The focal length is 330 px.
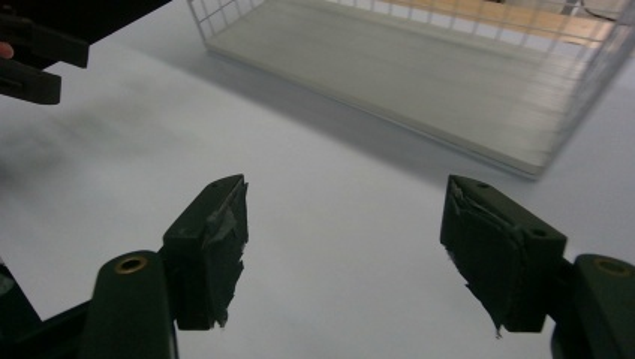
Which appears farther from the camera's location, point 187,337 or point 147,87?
point 147,87

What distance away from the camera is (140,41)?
1.462ft

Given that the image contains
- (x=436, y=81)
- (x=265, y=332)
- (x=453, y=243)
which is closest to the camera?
(x=453, y=243)

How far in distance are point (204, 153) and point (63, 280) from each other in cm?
14.9

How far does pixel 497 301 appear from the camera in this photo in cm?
7.6

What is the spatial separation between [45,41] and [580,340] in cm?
37.6

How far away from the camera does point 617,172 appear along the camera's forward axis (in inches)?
9.50

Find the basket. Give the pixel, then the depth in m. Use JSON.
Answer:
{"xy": [418, 68], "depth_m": 0.326}

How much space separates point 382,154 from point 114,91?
324mm

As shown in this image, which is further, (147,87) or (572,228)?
(147,87)

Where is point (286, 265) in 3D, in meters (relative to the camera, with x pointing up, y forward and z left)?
(-0.062, 0.236, 0.021)

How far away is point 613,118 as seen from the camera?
269mm

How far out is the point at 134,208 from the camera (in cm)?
28.2

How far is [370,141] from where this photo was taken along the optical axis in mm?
295

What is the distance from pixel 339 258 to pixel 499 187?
0.135 meters

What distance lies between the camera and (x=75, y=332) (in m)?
0.061

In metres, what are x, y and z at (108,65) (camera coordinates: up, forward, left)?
(0.149, 0.417, 0.268)

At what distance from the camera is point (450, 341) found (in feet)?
0.637
